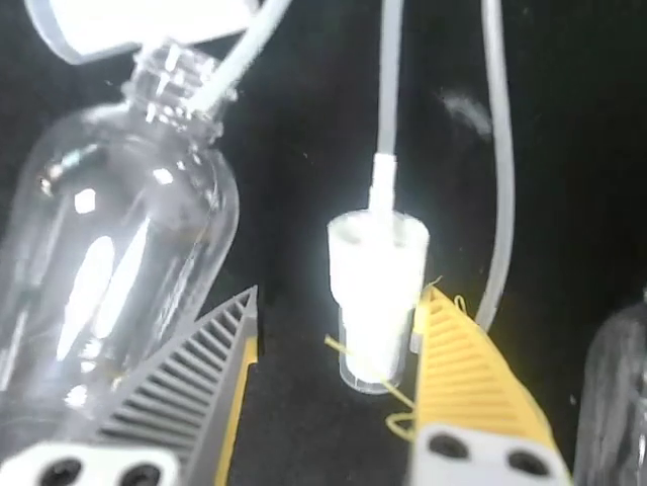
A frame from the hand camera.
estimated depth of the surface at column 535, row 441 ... 7.8 cm
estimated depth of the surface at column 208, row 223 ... 12.2 cm
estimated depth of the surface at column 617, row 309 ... 12.6 cm
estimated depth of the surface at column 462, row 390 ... 9.3 cm
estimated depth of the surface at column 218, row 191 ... 12.0 cm
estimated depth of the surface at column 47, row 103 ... 11.6 cm
